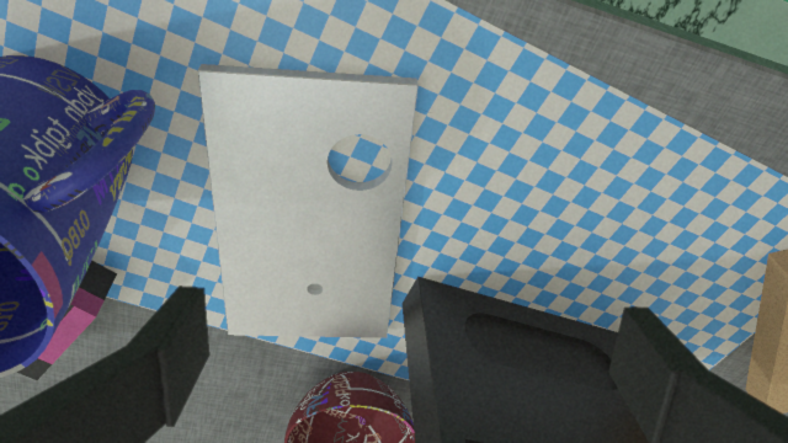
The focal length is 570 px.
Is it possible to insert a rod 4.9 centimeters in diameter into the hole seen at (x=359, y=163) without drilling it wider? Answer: no
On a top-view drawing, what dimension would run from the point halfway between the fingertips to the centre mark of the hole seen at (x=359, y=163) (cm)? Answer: 5.3 centimeters
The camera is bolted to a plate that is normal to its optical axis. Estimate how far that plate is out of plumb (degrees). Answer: 53 deg
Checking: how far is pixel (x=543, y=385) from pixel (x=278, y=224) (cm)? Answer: 17.6 centimeters
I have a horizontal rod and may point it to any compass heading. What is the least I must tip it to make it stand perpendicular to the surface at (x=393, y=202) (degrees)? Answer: 90 deg
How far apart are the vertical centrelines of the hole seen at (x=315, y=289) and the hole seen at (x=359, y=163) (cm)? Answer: 9.3 centimeters
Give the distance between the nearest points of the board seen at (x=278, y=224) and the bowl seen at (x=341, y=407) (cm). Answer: 3.2 centimeters
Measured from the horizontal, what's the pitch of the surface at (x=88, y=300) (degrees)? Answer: 90 deg
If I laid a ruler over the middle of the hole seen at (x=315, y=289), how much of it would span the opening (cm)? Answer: 1.0 centimeters
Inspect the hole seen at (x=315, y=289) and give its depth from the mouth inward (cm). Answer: 0.5 centimeters
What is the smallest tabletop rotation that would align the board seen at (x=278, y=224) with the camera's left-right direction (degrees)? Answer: 85 deg
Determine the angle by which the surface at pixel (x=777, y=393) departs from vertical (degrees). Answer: 89 deg
